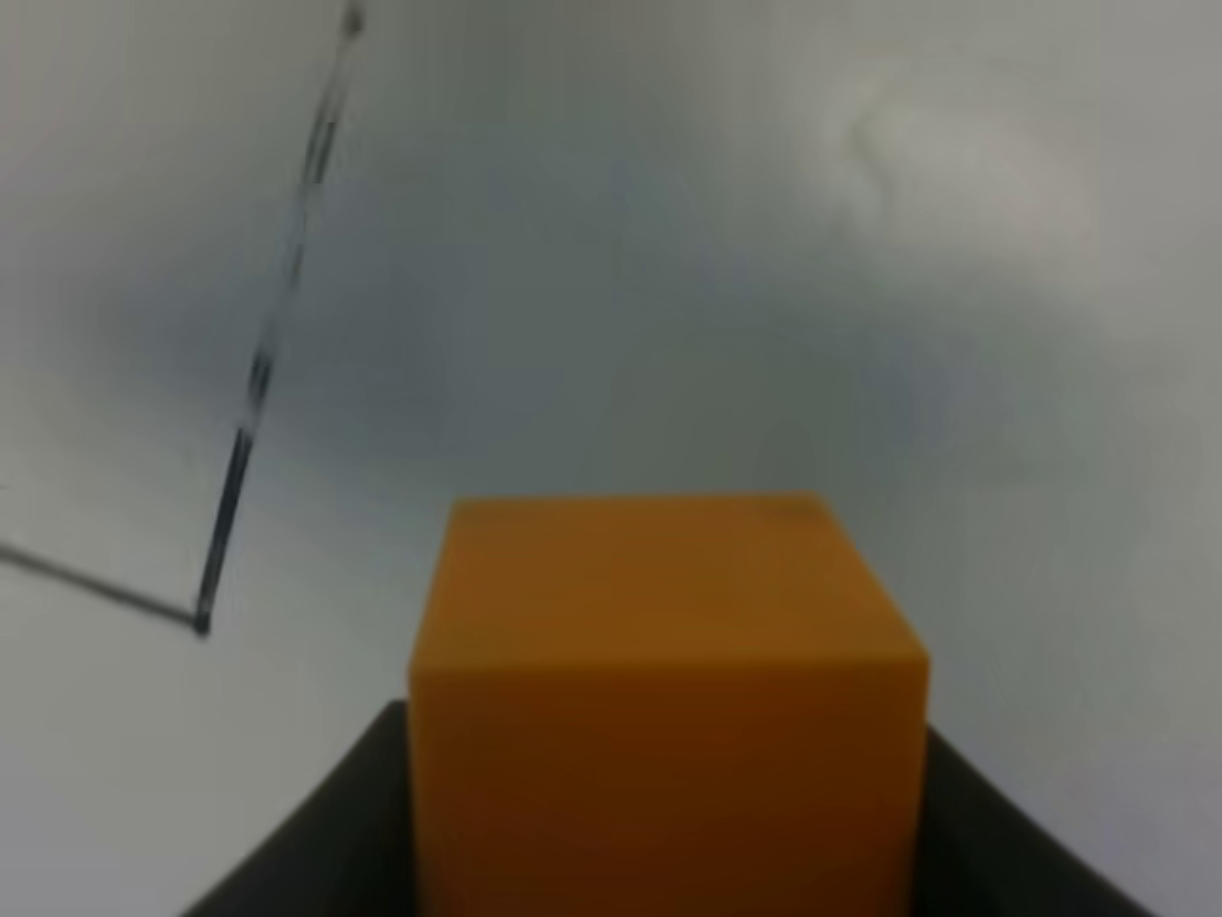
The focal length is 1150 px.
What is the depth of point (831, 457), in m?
0.179
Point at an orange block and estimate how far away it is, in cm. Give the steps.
Location: (669, 688)
Endpoints: (411, 705), (923, 705)
Size in pixels = 923 - 411 = 512 px
Real size ≈ 4.0 cm
Depth = focal length · real size / size in pixels = 1150 · 4.0 / 512 = 9.0 cm
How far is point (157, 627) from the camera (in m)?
0.203
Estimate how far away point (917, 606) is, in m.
0.186
